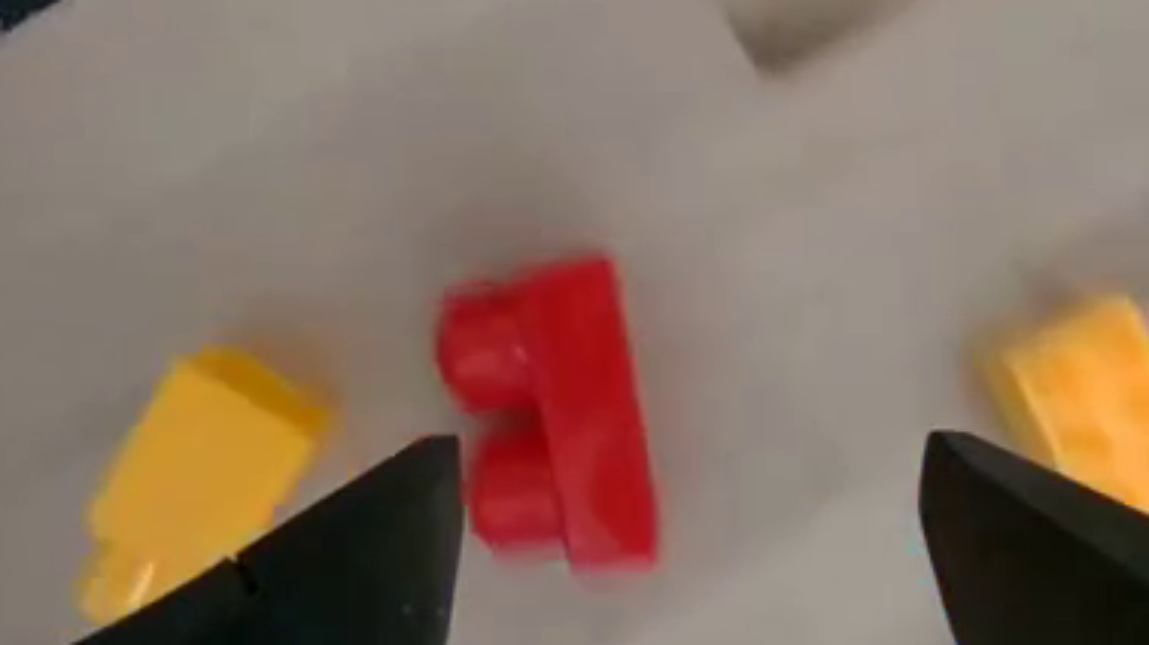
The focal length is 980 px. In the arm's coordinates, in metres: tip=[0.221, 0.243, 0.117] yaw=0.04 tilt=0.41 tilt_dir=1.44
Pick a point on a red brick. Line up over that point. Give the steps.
Red brick: at (542, 409)
Where the gripper would land: (615, 416)
Gap right in the image ≈ -0.014 m
Gap up in the image ≈ 0.002 m
Image right, in the arm's axes = (cos(yaw), sin(yaw)) = (cos(0.04), sin(0.04)) = (0.999, 0.040)
Image up, in the arm's axes = (-sin(yaw), cos(yaw)) = (-0.040, 0.999)
Move = gap right · image right + gap up · image up = -0.014 · (0.999, 0.040) + 0.002 · (-0.040, 0.999) = (-0.014, 0.001) m
New position = tip + move = (0.221, 0.243) + (-0.014, 0.001) = (0.207, 0.244) m
Length of the move = √((-0.014)² + 0.001²) = 0.014 m
Lined up already (within 0.02 m)? 0.014 < 0.02, so yes
